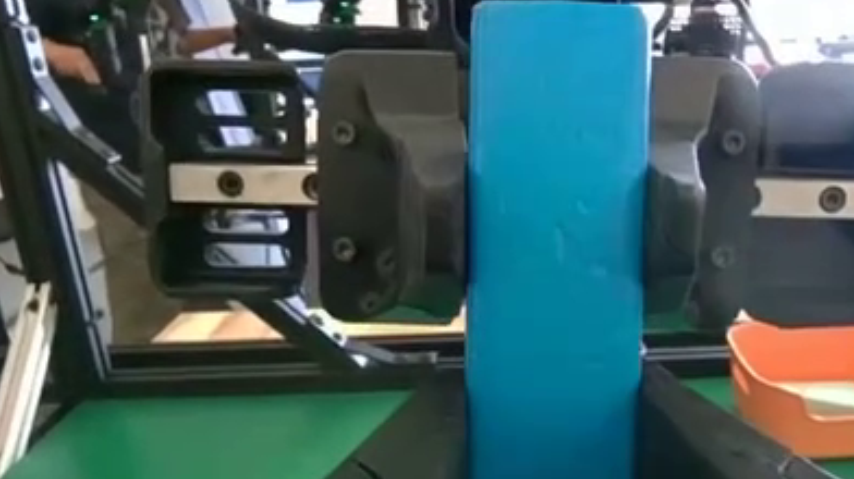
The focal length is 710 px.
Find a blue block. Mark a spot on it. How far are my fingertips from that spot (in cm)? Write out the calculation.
Where the fingertips would meet: pixel (562, 405), depth ≈ 10.9 cm
Blue block: pixel (558, 55), depth ≈ 9.6 cm
Forward = object depth − fingertip depth = 9.6 − 10.9 = -1.3 cm
Right of the fingertips ≈ -0.2 cm
Down from the fingertips ≈ -5.0 cm
Total distance = √(forward² + right² + down²) = √((-1.3)² + (-0.2)² + (-5.0)²) = 5.2 cm
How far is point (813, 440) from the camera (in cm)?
44.9
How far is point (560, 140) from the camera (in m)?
0.10
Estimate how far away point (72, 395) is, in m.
0.57
